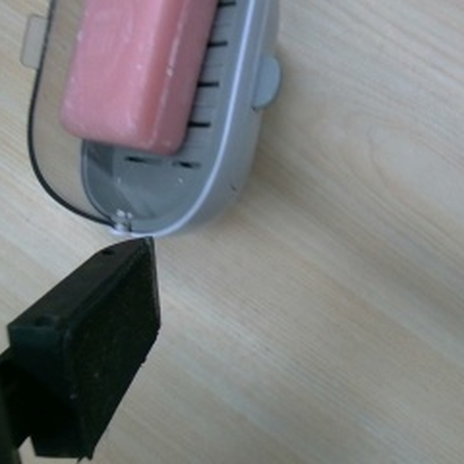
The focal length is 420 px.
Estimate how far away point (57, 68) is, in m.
0.170
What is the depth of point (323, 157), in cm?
20.3
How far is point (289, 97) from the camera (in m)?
0.206
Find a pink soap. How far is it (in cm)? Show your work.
Location: (138, 55)
Endpoints: (73, 51), (195, 81)
Size in pixels = sqrt((195 - 73)**2 + (81 - 51)**2) = 126 px
Physical size ~ 4.8 cm
Depth = focal length * physical size / size in pixels = 420 * 4.8 / 126 = 16.0 cm
